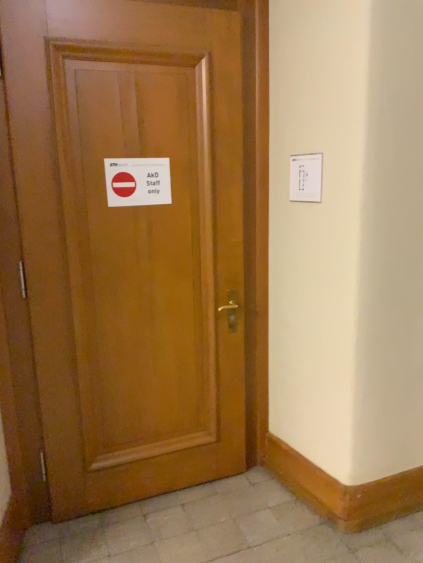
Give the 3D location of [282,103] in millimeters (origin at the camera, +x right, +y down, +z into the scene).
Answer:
(344, -830, 2236)

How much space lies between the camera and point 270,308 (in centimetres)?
252

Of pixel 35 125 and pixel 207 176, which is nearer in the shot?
pixel 35 125

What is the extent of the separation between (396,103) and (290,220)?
2.27 ft

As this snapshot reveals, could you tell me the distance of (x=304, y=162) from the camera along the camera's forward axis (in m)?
2.14

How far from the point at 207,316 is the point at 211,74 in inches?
46.1

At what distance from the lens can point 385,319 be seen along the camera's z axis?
2066 mm

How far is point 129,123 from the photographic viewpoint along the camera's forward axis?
2.08 meters

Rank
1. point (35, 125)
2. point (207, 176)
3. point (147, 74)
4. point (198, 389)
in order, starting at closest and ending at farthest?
point (35, 125) → point (147, 74) → point (207, 176) → point (198, 389)

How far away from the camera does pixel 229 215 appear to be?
2355mm

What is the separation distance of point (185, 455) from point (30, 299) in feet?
3.85

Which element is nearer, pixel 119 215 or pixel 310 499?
pixel 119 215

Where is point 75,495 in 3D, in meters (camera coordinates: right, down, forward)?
(-0.68, 1.09, 2.31)

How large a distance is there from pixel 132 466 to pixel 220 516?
508 millimetres

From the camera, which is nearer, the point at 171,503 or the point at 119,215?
the point at 119,215

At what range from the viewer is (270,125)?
7.59 ft

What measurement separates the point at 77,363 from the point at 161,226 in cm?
76

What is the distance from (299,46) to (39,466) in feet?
7.62

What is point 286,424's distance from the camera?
2.53m

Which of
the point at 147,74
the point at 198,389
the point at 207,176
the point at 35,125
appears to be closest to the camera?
the point at 35,125

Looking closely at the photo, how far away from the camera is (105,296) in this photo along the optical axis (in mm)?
2184

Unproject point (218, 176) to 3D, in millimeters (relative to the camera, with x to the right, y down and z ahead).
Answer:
(37, -489, 2281)

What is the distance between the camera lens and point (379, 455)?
2.23 m
